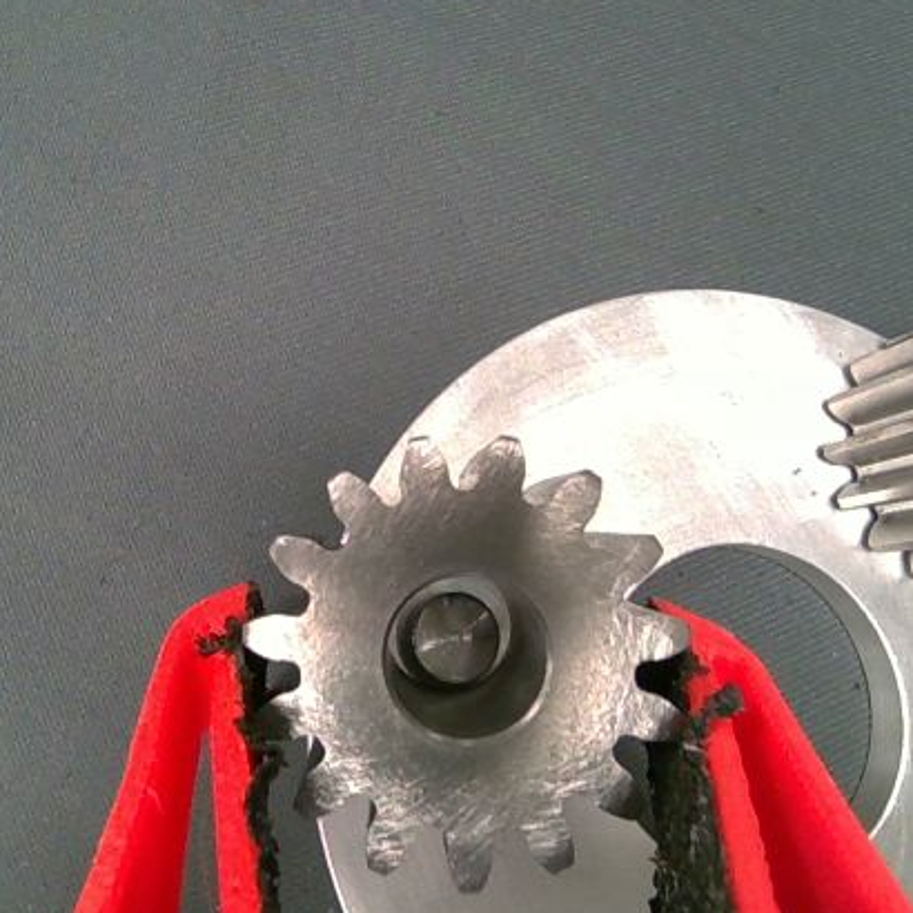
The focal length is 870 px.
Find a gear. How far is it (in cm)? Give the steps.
Position in the image: (468, 644)
Edges: (405, 453), (544, 864)
Span in pixels = √((544 − 405)² + (864 − 453)²) = 434 px
True span ≈ 3.8 cm
Depth = focal length × true span / span in pixels = 870 × 3.8 / 434 = 7.6 cm
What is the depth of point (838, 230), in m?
0.154
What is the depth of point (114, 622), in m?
0.125
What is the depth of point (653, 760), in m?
0.082
